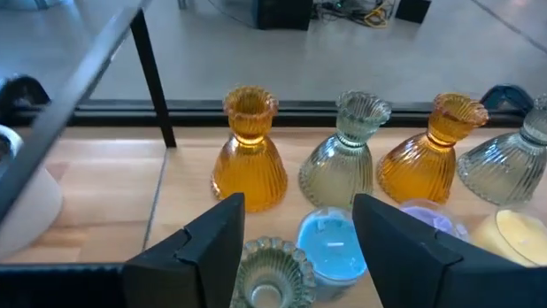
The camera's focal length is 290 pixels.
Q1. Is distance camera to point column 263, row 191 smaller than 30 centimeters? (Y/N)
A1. Y

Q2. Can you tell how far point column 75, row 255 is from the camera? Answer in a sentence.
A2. From the lens, point column 75, row 255 is about 24.5 centimeters away.

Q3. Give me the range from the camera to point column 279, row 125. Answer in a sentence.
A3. The camera sees point column 279, row 125 at a depth of 36.5 centimeters.

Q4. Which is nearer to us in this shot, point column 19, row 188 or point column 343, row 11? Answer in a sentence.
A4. Looking at point column 19, row 188 and point column 343, row 11, the camera sits closer to point column 19, row 188.

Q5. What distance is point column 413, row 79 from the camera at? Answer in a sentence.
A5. Point column 413, row 79 has a depth from the camera of 164.4 centimeters.

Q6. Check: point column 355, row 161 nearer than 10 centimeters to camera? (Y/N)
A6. N

